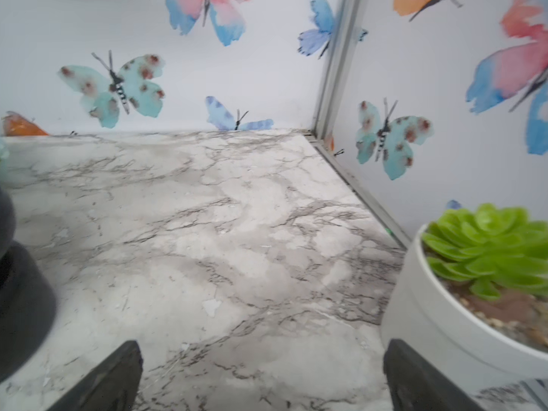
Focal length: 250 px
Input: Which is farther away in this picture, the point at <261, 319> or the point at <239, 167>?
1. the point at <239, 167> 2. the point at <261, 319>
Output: 1
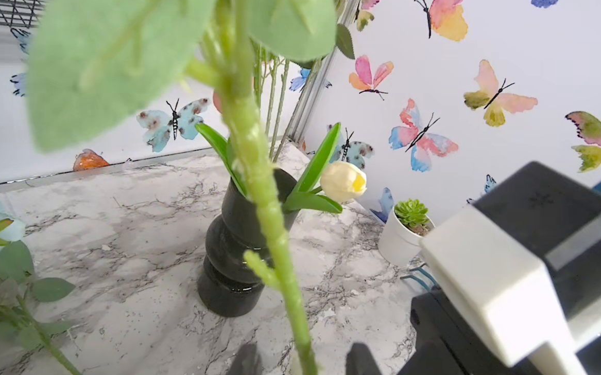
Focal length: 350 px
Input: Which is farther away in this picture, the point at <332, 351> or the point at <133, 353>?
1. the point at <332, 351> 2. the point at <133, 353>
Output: 1
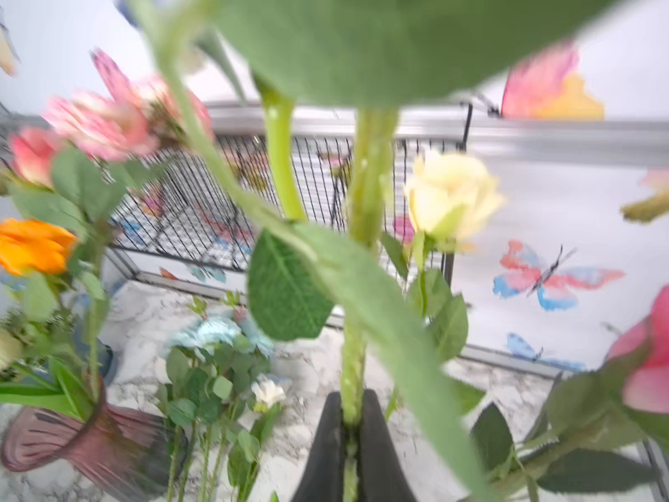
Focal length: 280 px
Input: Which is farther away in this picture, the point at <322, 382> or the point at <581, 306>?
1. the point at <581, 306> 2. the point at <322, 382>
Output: 2
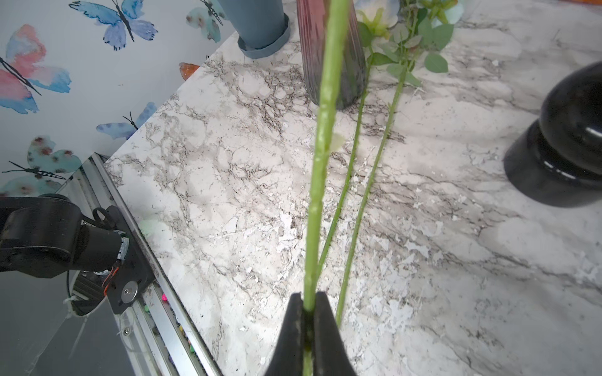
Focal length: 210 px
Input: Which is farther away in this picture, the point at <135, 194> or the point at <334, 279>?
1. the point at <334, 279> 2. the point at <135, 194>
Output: 2
